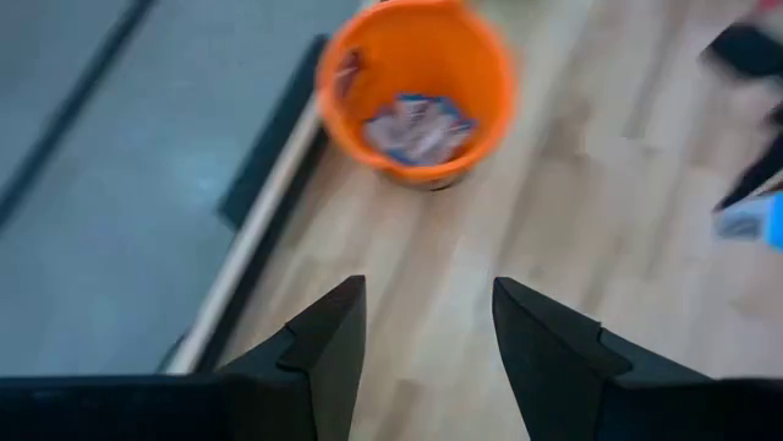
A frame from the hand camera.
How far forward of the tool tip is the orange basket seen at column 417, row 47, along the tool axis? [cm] Looks like 33.8 cm.
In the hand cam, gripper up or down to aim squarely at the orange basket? Up in the wrist-cam view.
